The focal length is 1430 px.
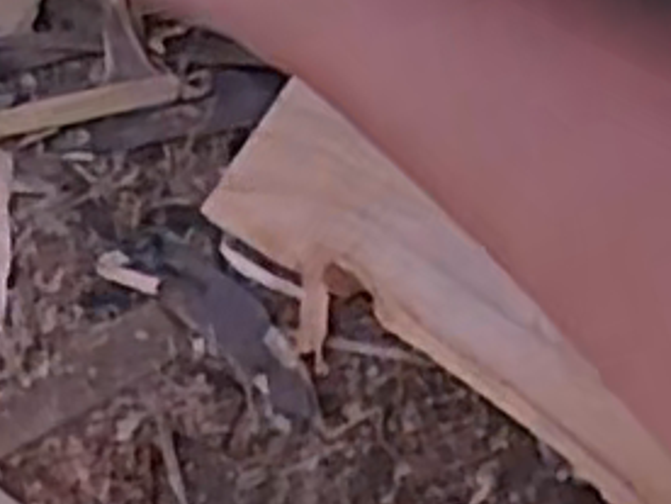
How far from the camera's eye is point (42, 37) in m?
0.602

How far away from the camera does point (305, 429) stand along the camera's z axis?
0.562 meters

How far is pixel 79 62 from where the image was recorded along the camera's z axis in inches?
23.84

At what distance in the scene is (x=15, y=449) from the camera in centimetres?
55.0

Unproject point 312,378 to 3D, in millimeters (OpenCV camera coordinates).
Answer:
(-10, 50, 563)

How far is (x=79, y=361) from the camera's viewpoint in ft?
1.847

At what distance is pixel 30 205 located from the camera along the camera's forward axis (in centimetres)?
59.0

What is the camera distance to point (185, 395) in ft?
1.831

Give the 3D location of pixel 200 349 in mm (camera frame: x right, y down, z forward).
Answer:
(-54, 39, 567)

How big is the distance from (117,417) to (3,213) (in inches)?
3.97

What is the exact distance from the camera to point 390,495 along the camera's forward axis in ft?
1.864

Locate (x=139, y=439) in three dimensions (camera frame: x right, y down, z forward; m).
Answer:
(-0.077, 0.074, 0.554)

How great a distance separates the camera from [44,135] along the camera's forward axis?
0.594 metres
